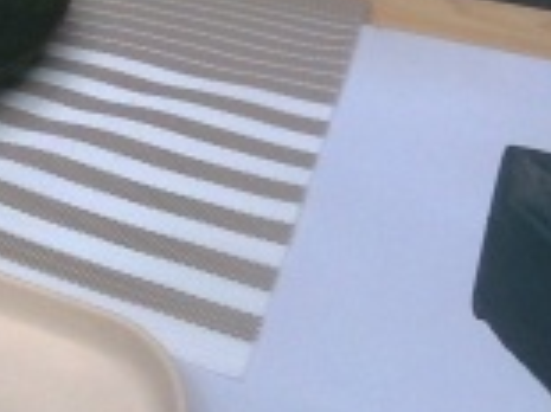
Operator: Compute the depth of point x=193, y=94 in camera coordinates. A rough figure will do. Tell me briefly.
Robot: I'd say 341 mm.
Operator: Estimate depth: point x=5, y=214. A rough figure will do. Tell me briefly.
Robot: Roughly 269 mm from the viewpoint.
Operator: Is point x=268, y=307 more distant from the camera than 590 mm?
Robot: No.
